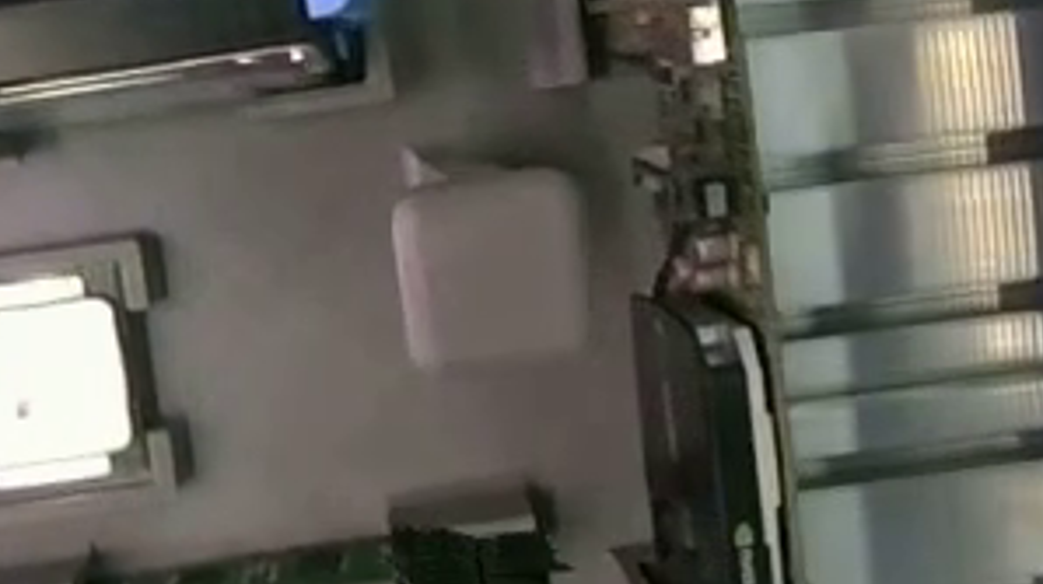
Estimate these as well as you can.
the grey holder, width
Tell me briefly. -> I'd say 2.8 centimeters.
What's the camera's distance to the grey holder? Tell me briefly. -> The depth is 20.7 centimeters.
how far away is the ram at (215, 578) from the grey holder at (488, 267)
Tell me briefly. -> Roughly 16.9 centimeters.
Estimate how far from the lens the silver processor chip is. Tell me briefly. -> That's 33.0 centimeters.
